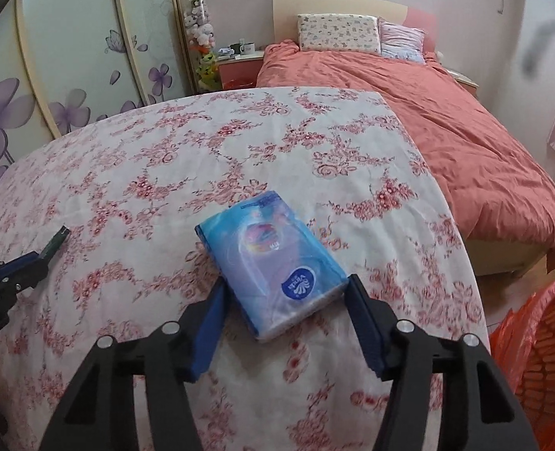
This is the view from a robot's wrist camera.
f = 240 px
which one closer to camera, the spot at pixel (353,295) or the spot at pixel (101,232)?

spot at pixel (353,295)

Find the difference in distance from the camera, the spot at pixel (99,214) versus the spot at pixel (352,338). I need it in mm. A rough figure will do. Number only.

70

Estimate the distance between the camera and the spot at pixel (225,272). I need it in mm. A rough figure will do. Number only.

110

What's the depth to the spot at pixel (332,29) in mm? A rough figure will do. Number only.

1377

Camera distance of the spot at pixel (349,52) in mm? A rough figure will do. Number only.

1435

